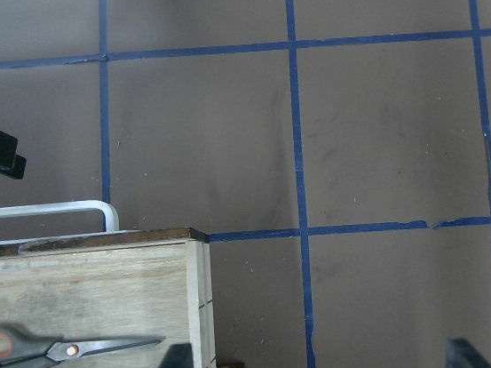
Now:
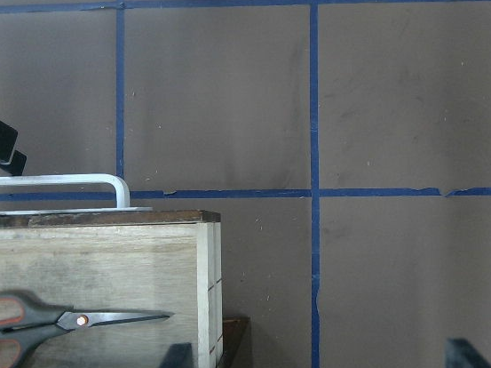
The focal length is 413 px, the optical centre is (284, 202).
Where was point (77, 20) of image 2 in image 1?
[61, 73]
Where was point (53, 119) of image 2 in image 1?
[39, 171]
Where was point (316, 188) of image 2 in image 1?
[304, 226]
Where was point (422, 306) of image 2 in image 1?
[417, 340]
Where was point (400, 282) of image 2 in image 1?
[394, 317]
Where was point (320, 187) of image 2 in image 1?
[309, 225]
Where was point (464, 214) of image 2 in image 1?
[453, 245]
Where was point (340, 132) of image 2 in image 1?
[325, 170]
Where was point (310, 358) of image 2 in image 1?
out of view
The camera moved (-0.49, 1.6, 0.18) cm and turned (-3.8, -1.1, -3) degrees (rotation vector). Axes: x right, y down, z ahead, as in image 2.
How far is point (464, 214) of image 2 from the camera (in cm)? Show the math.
Match in image 1: (453, 245)
Lens distortion: small
With the camera's turn undone = (453, 245) rotated by (3.8, 1.1, 3) degrees = (460, 227)
Parallax in y = 227 - 214 = 13 px
Pixels from centre = 227 - 202 = 25 px
Depth = (focal length * move down - pixels from centre * move ahead) / parallax = (413 * 1.6 - 25 * 0.18) / 13 = (660.8 - 4.5) / 13 = 656.3 / 13 = 50.5 cm
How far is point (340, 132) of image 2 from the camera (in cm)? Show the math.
Match in image 1: (325, 170)
Lens distortion: small
With the camera's turn undone = (325, 170) rotated by (3.8, 1.1, 3) degrees = (336, 145)
Parallax in y = 145 - 132 = 13 px
Pixels from centre = 145 - 202 = -57 px
Depth = (focal length * move down - pixels from centre * move ahead) / parallax = (413 * 1.6 - (-57) * 0.18) / 13 = (660.8 - (-10.26)) / 13 = 671.06 / 13 = 51.6 cm
